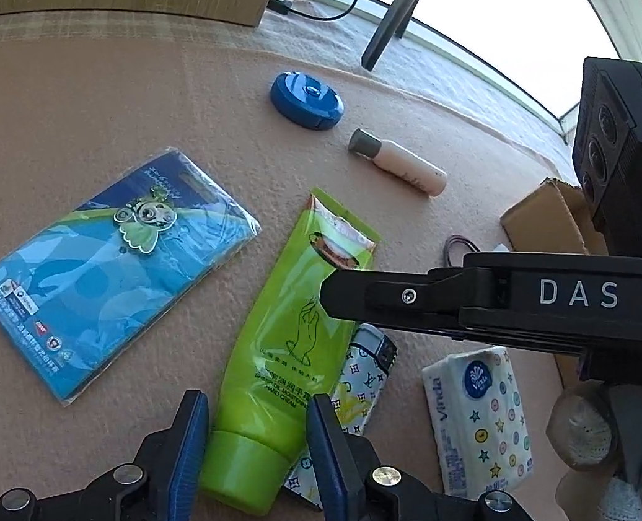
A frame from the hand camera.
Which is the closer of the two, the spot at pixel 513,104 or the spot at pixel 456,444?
Should be the spot at pixel 456,444.
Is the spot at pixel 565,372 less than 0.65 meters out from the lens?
yes
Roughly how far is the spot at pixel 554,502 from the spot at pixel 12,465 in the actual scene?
That's roughly 0.327 meters.
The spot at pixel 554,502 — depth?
It's 0.204 meters away.
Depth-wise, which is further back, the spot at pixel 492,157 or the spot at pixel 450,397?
I think the spot at pixel 492,157.
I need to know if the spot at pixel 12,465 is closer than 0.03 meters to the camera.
no
